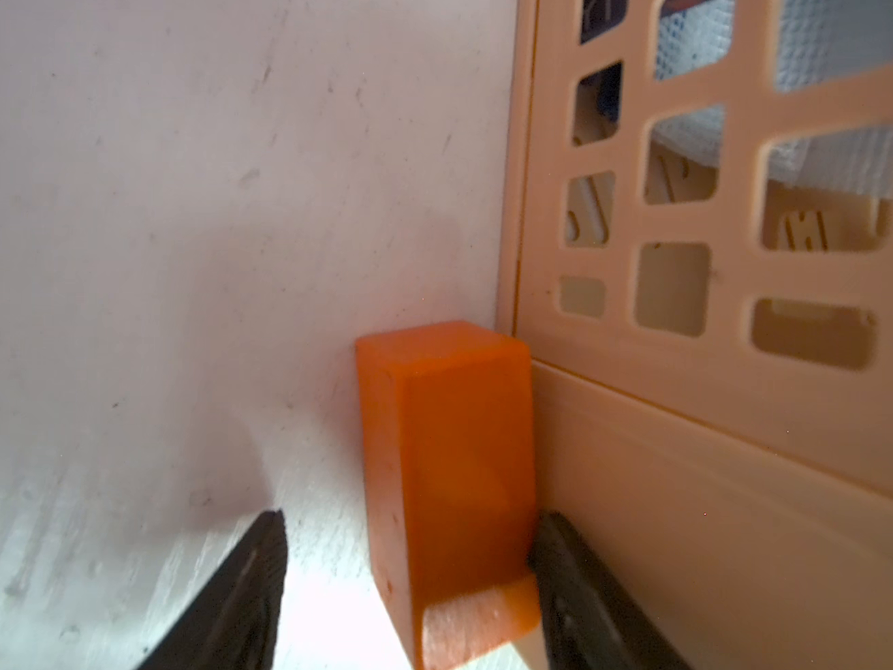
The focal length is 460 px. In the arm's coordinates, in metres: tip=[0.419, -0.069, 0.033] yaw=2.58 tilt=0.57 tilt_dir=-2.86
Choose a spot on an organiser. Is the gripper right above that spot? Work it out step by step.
Organiser: at (740, 480)
Where the gripper would land: (404, 539)
Error right in the image ≈ 0.031 m
Error up in the image ≈ 0.026 m
Image right, in the arm's axes = (cos(yaw), sin(yaw)) = (cos(2.58), sin(2.58)) = (-0.846, 0.533)
Image up, in the arm's axes = (-sin(yaw), cos(yaw)) = (-0.533, -0.846)
Move = error right * image right + error up * image up = 0.031 * (-0.846, 0.533) + 0.026 * (-0.533, -0.846) = (-0.040, -0.005) m
New position = tip + move = (0.419, -0.069) + (-0.040, -0.005) = (0.379, -0.074) m
Distance to move = sqrt((-0.040)^2 + (-0.005)^2) = 0.040 m
Lined up (within 0.02 m)? 0.040 >= 0.02, so no
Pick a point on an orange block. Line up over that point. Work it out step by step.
Orange block: at (451, 444)
Where the gripper would land: (404, 539)
Error right in the image ≈ 0.007 m
Error up in the image ≈ 0.021 m
Image right, in the arm's axes = (cos(yaw), sin(yaw)) = (cos(2.58), sin(2.58)) = (-0.846, 0.533)
Image up, in the arm's axes = (-sin(yaw), cos(yaw)) = (-0.533, -0.846)
Move = error right * image right + error up * image up = 0.007 * (-0.846, 0.533) + 0.021 * (-0.533, -0.846) = (-0.017, -0.014) m
New position = tip + move = (0.419, -0.069) + (-0.017, -0.014) = (0.402, -0.083) m
Distance to move = sqrt((-0.017)^2 + (-0.014)^2) = 0.022 m
Lined up already (within 0.02 m)? 0.022 >= 0.02, so no
